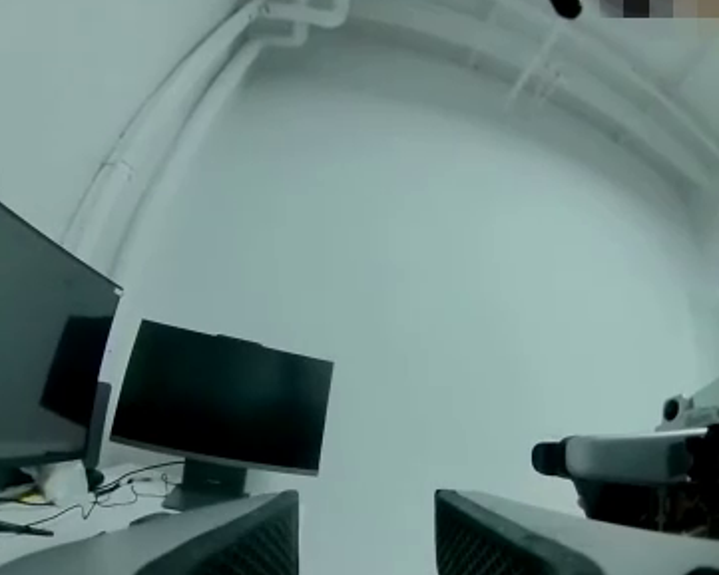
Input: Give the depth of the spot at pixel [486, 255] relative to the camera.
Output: 1.362 metres
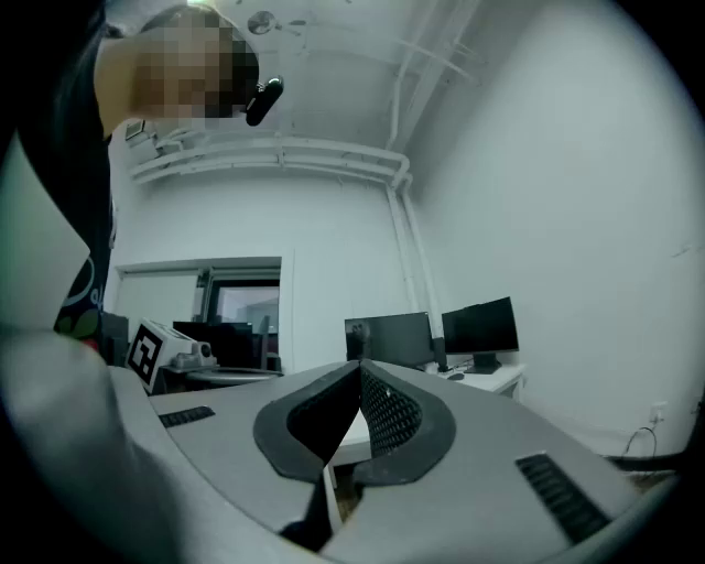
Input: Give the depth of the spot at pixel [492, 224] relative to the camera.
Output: 1.072 metres
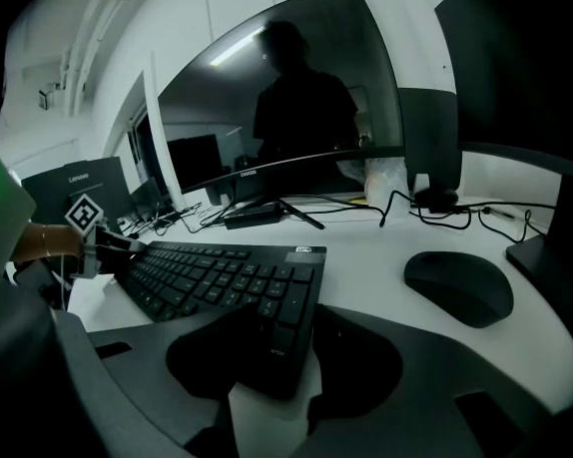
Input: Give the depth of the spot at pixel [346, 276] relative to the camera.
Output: 0.152 metres
